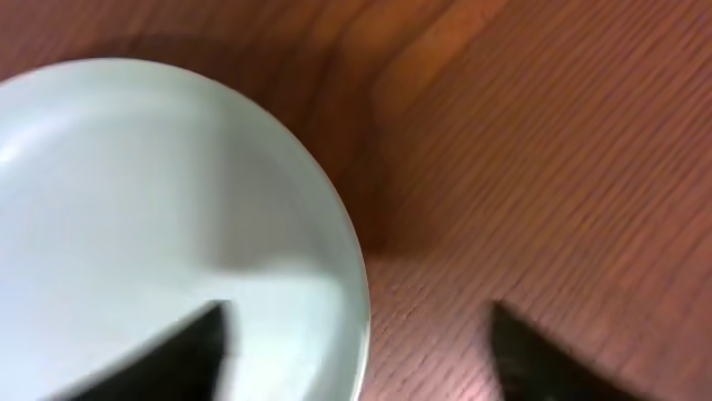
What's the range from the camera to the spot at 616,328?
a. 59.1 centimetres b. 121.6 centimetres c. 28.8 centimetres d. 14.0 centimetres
d. 14.0 centimetres
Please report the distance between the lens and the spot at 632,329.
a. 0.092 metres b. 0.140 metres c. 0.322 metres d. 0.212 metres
b. 0.140 metres
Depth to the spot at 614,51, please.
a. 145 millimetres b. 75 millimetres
a. 145 millimetres
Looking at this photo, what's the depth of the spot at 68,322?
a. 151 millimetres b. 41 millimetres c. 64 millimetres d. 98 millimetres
a. 151 millimetres
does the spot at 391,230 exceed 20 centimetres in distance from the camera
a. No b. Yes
a. No
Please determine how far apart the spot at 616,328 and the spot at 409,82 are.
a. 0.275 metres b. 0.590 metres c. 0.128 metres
c. 0.128 metres
